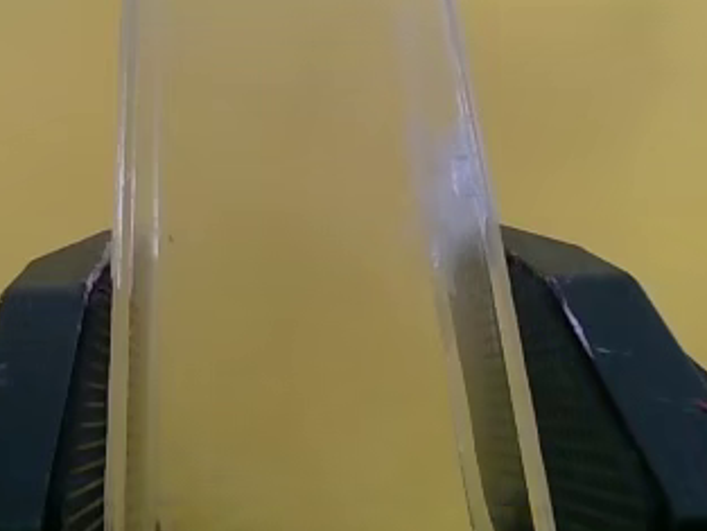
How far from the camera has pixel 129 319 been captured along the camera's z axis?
3.31 inches

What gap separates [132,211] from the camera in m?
0.094

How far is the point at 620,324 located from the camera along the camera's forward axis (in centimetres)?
7.6

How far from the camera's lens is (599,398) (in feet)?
0.230

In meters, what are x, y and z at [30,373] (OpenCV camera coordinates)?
(-0.025, 0.008, 0.066)

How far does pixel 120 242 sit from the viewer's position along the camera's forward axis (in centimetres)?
8.8

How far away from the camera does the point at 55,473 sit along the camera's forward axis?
0.061 meters

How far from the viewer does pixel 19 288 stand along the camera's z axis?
0.075 meters

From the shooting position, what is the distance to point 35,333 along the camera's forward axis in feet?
0.229

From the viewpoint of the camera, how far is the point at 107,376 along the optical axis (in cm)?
7.7
